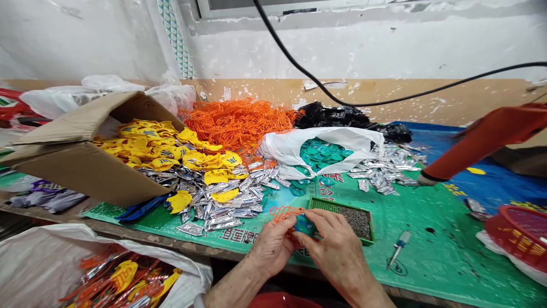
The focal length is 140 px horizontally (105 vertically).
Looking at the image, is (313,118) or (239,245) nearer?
(239,245)

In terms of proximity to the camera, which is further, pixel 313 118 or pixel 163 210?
pixel 313 118

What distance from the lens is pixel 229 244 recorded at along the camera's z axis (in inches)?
11.42

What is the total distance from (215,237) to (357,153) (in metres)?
0.55

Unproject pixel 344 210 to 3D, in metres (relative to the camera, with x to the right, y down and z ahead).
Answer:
(0.195, 0.183, 0.343)

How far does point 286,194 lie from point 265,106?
541 millimetres

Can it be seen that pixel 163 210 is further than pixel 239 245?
Yes

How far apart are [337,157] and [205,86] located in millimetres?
912

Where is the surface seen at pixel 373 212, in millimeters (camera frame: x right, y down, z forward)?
(277, 194, 353)

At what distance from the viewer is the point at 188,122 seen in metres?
0.62

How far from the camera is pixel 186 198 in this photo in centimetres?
36.7

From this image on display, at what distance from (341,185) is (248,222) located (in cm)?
31.7

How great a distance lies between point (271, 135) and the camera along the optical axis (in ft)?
1.85

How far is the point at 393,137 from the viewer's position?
0.67 m

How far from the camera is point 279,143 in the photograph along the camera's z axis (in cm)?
50.5

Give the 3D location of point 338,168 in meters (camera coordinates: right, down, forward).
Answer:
(0.255, 0.060, 0.483)

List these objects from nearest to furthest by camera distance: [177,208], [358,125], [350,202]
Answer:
[177,208] < [350,202] < [358,125]

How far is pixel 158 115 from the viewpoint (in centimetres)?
49.2

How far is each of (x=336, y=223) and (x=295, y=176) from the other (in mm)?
230

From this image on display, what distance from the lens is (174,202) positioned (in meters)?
0.36

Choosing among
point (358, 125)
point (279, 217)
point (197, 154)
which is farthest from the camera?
point (358, 125)

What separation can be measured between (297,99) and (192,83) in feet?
2.09

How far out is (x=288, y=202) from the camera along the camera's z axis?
0.39 m
